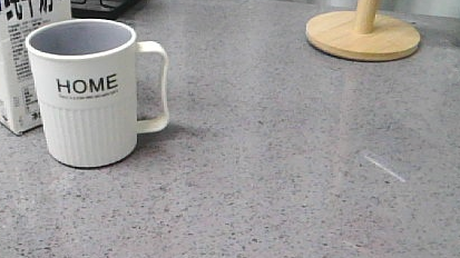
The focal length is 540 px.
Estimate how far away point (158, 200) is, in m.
0.382
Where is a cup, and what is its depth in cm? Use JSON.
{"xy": [84, 59], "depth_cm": 35.3}
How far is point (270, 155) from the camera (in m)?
0.428
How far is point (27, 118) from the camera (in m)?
0.468
